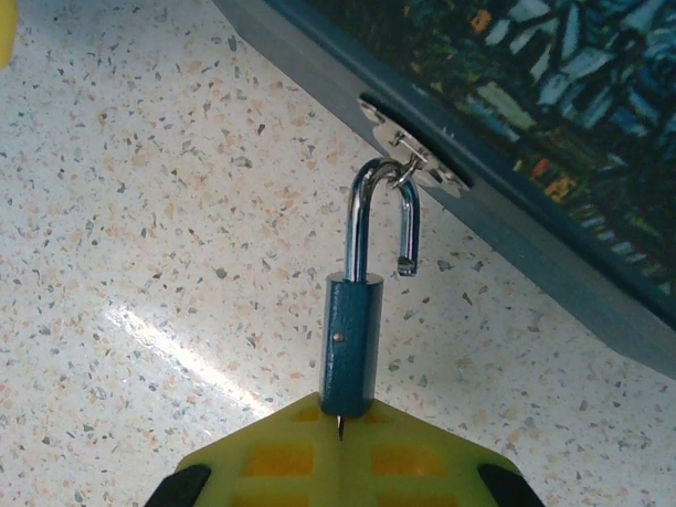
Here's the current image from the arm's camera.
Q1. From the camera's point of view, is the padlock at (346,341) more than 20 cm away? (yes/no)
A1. No.

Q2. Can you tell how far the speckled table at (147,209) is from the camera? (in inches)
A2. Depth: 5.7 in.

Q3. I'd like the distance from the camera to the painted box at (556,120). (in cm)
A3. 5.2 cm from the camera.

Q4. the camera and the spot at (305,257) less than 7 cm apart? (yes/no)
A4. No.

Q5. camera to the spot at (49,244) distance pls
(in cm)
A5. Looks like 15.1 cm.

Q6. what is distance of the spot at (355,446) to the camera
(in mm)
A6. I'd say 69 mm.

